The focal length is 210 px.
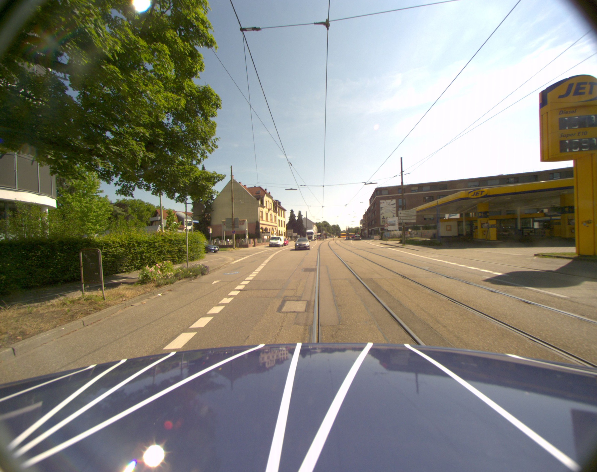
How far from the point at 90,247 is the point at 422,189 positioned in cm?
7739

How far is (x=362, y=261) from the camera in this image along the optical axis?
1276 cm

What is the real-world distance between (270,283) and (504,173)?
82.7 metres

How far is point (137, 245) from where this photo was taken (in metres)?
10.2

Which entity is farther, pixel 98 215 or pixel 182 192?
pixel 98 215

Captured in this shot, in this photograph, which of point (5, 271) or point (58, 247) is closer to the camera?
point (5, 271)

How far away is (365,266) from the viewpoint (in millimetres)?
10528

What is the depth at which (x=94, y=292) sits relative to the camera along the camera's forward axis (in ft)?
22.9

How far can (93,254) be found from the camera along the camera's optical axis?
8308 millimetres

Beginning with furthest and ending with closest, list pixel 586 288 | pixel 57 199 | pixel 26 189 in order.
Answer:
pixel 57 199 > pixel 26 189 > pixel 586 288

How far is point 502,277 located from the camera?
7332 millimetres

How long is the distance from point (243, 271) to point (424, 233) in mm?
45839

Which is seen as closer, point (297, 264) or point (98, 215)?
point (297, 264)

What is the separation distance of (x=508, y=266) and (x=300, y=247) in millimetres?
18208

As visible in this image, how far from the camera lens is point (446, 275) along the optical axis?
814 centimetres

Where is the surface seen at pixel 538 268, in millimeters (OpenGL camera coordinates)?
(9889, -1264, -8685)

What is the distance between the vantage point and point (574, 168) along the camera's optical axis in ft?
31.8

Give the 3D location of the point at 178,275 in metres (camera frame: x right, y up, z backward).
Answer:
(-4.65, -1.43, -8.02)

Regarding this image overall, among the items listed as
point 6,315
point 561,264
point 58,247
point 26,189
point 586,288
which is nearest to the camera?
point 6,315

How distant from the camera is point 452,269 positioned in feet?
29.5

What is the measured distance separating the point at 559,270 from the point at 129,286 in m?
15.7

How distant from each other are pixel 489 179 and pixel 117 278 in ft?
278

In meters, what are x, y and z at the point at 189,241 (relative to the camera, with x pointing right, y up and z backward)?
(-7.39, -0.24, -14.11)
